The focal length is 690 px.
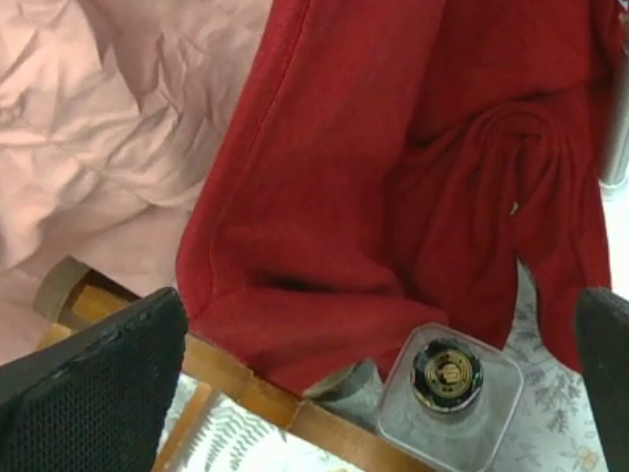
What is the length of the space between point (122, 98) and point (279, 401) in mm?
218

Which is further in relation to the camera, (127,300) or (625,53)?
(625,53)

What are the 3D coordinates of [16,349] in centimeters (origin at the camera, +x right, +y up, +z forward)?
(-20.1, -7.7, 48.9)

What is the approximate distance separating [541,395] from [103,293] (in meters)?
0.35

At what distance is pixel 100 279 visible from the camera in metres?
0.34

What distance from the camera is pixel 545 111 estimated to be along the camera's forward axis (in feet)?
1.75

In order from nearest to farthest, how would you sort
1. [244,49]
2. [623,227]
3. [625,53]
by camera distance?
[625,53] < [244,49] < [623,227]

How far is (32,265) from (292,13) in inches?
15.93

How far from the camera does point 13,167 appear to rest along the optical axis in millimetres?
447

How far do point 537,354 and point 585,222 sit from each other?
11.0 cm

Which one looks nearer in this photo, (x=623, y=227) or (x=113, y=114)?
(x=113, y=114)

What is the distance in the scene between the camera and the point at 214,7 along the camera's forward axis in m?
0.48

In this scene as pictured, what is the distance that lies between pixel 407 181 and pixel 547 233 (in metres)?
0.12

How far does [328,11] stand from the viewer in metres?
0.22

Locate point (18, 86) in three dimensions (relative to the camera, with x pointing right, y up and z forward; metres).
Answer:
(-0.159, 0.081, 0.385)

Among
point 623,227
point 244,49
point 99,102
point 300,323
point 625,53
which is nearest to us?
point 300,323

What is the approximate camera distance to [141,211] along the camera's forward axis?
0.60m

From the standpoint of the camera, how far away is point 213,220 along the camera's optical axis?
22.5cm

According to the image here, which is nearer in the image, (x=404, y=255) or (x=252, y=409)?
(x=252, y=409)

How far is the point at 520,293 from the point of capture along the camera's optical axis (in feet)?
1.79

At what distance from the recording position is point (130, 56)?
0.43 meters

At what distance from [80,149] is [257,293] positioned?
22.8 cm

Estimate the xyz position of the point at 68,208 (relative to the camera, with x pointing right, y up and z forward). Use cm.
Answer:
(-16.8, 2.0, 49.3)
